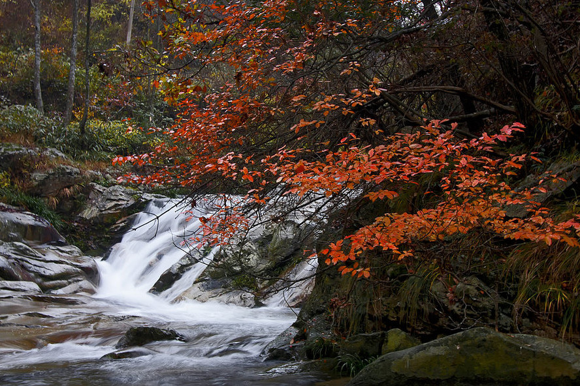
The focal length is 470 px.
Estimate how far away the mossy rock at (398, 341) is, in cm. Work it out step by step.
Opposite edges: (380, 351), (420, 341)
Actual size ≈ 39.1 cm
Size in the image = √((420 - 380)² + (351 - 341)²) = 41 px
Distance from the camera = focal length × actual size / size in the image = 470 × 39.1 / 41 = 448.2 cm
